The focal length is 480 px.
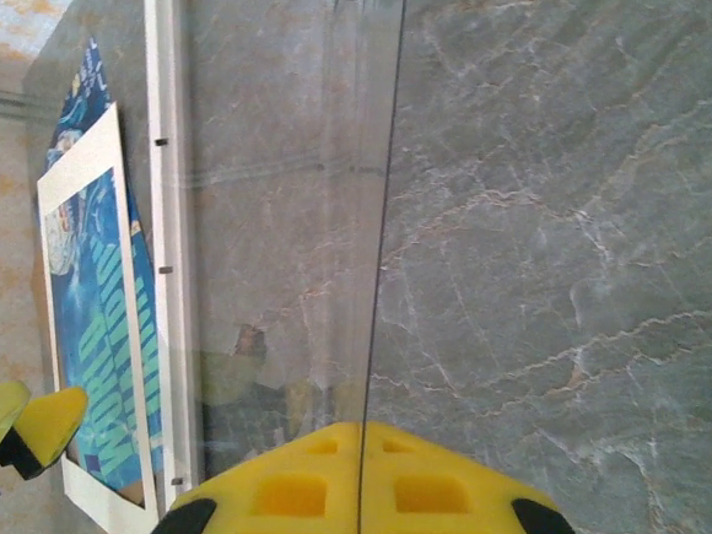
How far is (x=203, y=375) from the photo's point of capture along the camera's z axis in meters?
0.332

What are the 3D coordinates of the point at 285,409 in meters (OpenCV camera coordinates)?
(-0.039, 0.079, 0.266)

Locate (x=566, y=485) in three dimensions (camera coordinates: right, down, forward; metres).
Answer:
(0.070, 0.072, 0.157)

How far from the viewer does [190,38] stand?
12.59 inches

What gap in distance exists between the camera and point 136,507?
0.431 metres

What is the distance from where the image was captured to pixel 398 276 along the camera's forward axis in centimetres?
20.3

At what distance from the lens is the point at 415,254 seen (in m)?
0.196

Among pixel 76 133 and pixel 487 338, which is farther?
pixel 76 133

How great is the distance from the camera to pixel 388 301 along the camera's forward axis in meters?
0.208

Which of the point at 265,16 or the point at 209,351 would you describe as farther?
the point at 209,351

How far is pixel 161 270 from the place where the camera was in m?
0.307

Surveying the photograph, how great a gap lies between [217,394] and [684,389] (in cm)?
26.6

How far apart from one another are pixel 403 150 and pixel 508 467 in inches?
5.06

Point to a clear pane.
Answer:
(284, 221)

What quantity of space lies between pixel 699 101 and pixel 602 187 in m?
0.032

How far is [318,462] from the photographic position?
7.4 cm

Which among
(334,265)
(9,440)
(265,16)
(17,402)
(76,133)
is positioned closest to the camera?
(334,265)

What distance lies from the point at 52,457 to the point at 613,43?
460 millimetres
